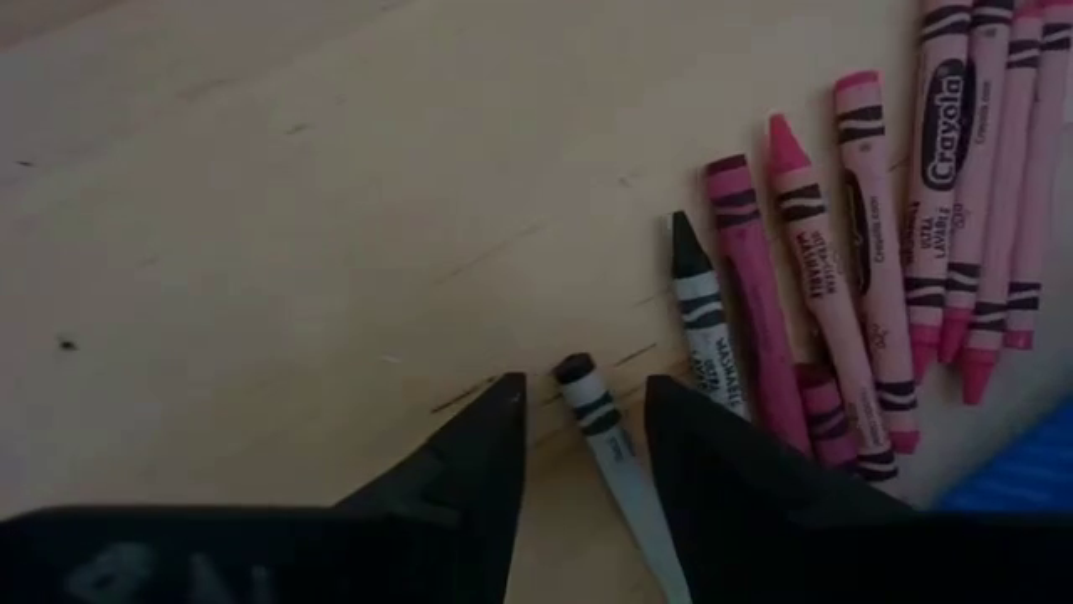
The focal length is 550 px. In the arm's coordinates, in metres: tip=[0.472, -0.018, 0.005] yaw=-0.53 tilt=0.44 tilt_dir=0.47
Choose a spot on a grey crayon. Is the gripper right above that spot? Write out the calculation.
Grey crayon: at (607, 453)
Where the gripper would land: (590, 402)
Error right in the picture ≈ 0.003 m
Error up in the picture ≈ -0.011 m
Picture right, in the arm's axes = (cos(yaw), sin(yaw)) = (cos(-0.53), sin(-0.53)) = (0.863, -0.506)
Picture up, in the arm's axes = (-sin(yaw), cos(yaw)) = (0.506, 0.863)
Move = error right · picture right + error up · picture up = 0.003 · (0.863, -0.506) + (-0.011) · (0.506, 0.863) = (-0.003, -0.011) m
Target = tip + move = (0.472, -0.018) + (-0.003, -0.011) = (0.469, -0.029) m
Distance to move = √((-0.003)² + (-0.011)²) = 0.011 m
Lined up (within 0.02 m)? 0.011 < 0.02, so yes
